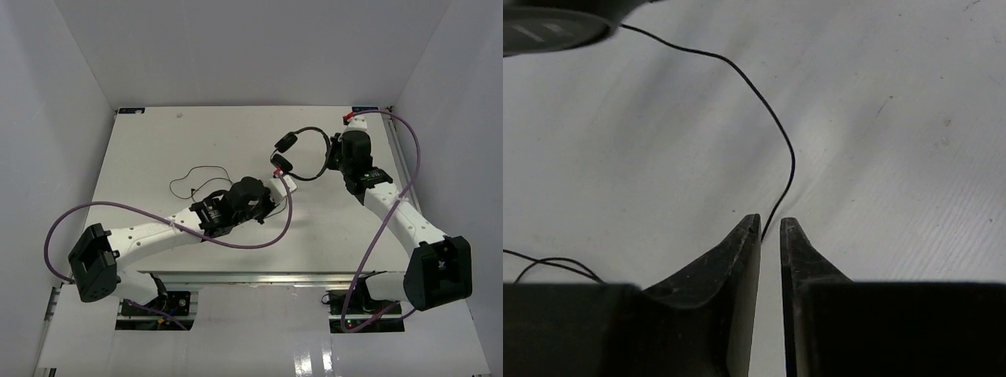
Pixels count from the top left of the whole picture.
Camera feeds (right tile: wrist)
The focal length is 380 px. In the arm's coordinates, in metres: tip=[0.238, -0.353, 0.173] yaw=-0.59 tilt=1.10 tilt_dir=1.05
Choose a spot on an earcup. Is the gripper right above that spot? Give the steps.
Earcup: at (542, 22)
Spot straight below the gripper: (806, 244)
Error right in the image ≈ -0.077 m
Error up in the image ≈ 0.072 m
Image right, in the arm's axes = (cos(yaw), sin(yaw)) = (cos(-0.59), sin(-0.59)) = (0.831, -0.556)
Image up, in the arm's axes = (-sin(yaw), cos(yaw)) = (0.556, 0.831)
Move = error right * image right + error up * image up = -0.077 * (0.831, -0.556) + 0.072 * (0.556, 0.831) = (-0.024, 0.103) m
New position = tip + move = (0.238, -0.353) + (-0.024, 0.103) = (0.214, -0.250) m
Length of the move = sqrt((-0.024)^2 + 0.103^2) = 0.106 m
Lined up (within 0.02 m)? 0.106 >= 0.02, so no
